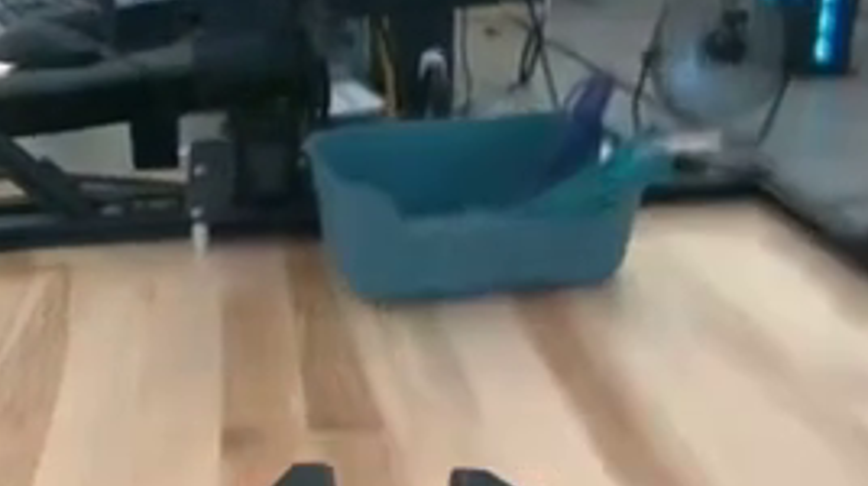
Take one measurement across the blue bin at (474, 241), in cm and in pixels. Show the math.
Physical span ≈ 18.9 cm
Edge pixels: (322, 216), (639, 197)
Span in the image = √((639 - 322)² + (216 - 197)²) = 318 px
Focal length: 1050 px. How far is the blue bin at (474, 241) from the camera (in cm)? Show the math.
Depth = focal length × physical span / span in the image = 1050 × 18.9 / 318 = 62.4 cm
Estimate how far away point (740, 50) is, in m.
4.411
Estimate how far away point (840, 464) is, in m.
0.467
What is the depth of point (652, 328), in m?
0.598
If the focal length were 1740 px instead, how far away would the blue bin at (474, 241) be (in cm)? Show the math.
Depth = focal length × physical span / span in the image = 1740 × 18.9 / 318 = 103.4 cm
